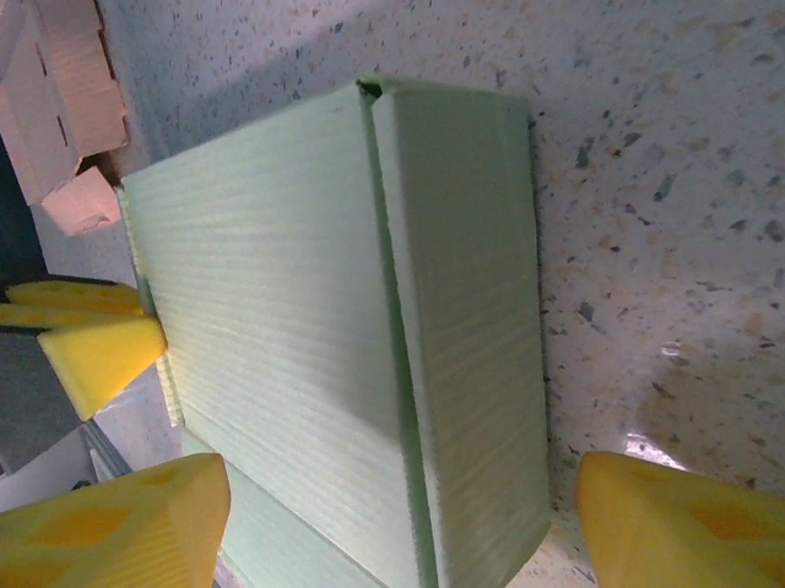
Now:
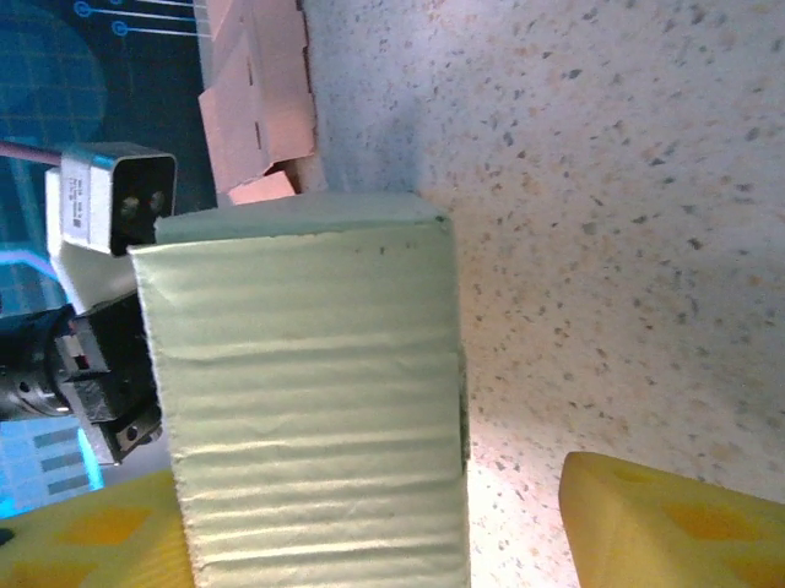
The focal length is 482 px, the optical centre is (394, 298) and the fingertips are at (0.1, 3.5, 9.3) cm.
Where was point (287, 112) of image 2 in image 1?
[90, 101]
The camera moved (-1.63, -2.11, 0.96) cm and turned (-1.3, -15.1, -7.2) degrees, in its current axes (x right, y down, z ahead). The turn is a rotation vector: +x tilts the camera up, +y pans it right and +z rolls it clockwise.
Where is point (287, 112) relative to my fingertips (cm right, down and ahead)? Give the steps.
Match in image 1: (90, 101)
Lens distortion: small
Without the rotation = (90, 101) rotated by (1.3, 15.1, 7.2) degrees = (267, 85)
Shift in y = 85 - 112 = -27 px
Pixels from centre = 85 - 298 = -213 px
Depth = (focal length × move down - pixels from centre × move ahead) / shift = (482 × (-2.11) - (-213) × 0.96) / (-27) = (-1017.02 - (-204.48)) / (-27) = -812.54 / (-27) = 30.1 cm
Right of the camera = (x - centre x) × depth / focal length = (287 - 394) × 30.1 / 482 = -6.7 cm
Down from the camera = (y - centre y) × depth / focal length = (112 - 298) × 30.1 / 482 = -11.6 cm
From the fingertips = (right, down, depth) - fingertips = (-6.7, -11.6, 30.1) - (0.1, 3.5, 9.3) = (-6.8, -15.1, 20.8) cm
Would closing now pinch that exact spot? no
